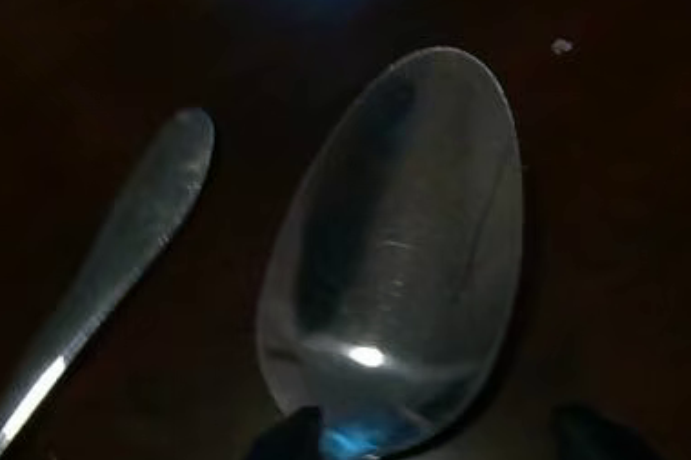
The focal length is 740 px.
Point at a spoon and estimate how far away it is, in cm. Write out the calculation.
Position in the image: (393, 259)
Endpoints: (283, 220), (513, 301)
Size in pixels = sqrt((513 - 283)**2 + (301 - 220)**2) = 244 px
Physical size ~ 4.1 cm
Distance from the camera = focal length * physical size / size in pixels = 740 * 4.1 / 244 = 12.4 cm
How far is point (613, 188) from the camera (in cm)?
11.9
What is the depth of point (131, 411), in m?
0.122
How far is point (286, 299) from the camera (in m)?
0.117
